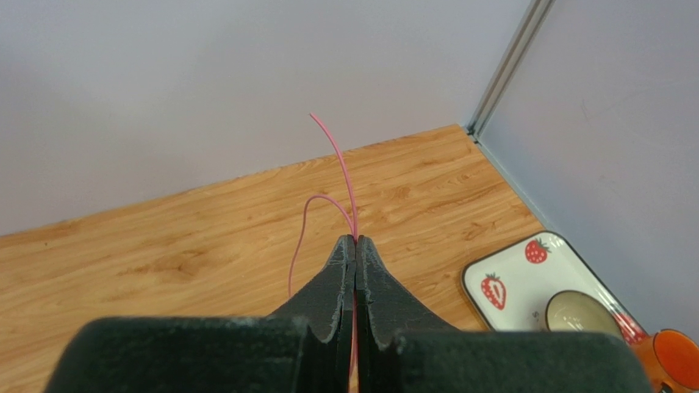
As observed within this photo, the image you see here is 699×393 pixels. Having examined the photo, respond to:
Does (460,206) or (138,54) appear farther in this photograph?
(460,206)

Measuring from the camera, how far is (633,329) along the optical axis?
699 mm

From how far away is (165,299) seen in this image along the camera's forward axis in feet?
1.998

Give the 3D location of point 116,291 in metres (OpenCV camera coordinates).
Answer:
(-0.355, 0.145, 0.606)

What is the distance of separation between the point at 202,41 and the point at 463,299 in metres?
0.574

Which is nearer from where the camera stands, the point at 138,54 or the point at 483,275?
the point at 138,54

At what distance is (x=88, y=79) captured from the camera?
50.1 centimetres

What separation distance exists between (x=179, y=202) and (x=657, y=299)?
895 millimetres

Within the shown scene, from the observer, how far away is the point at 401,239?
74.1cm

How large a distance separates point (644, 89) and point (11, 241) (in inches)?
41.42

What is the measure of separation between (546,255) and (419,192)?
27.5 centimetres

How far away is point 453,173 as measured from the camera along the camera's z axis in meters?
0.869

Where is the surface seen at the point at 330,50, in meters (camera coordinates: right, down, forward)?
(-0.029, -0.234, 0.633)

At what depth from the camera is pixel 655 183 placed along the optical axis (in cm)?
66.2

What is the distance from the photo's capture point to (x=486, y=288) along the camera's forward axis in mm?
698

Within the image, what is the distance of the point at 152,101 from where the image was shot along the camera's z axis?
567 mm

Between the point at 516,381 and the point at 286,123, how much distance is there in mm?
712

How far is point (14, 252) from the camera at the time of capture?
62.0 centimetres

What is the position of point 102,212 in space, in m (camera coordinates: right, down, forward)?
(-0.424, 0.028, 0.683)

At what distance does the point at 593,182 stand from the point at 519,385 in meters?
0.869

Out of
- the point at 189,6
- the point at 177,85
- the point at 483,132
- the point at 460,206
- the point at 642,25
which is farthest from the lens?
the point at 483,132

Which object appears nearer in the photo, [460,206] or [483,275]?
[483,275]

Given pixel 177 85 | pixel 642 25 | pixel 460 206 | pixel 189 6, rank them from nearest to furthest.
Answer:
pixel 189 6, pixel 177 85, pixel 642 25, pixel 460 206
